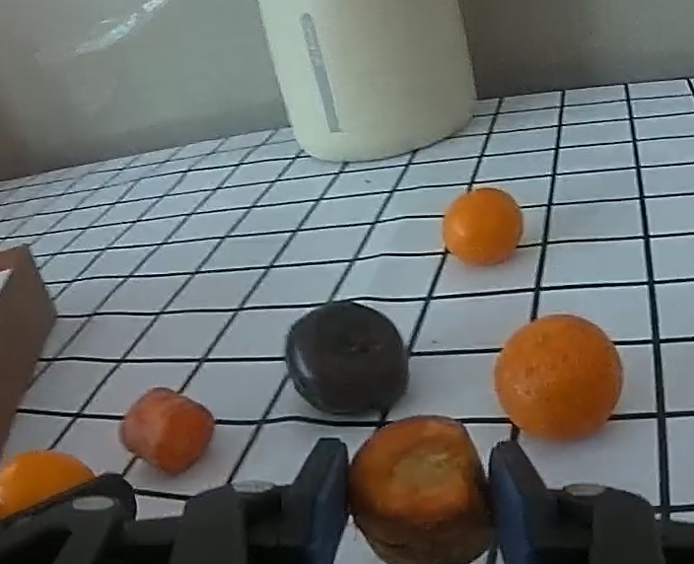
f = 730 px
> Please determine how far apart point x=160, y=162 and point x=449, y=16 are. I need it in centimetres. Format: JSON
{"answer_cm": 28.8}
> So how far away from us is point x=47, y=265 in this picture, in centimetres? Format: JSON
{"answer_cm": 48.1}
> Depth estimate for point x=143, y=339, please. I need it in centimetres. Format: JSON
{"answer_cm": 35.1}
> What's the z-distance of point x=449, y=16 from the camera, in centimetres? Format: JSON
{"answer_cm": 46.1}
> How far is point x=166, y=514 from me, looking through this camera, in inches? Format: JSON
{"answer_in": 9.4}
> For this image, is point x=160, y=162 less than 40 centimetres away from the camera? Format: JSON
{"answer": false}
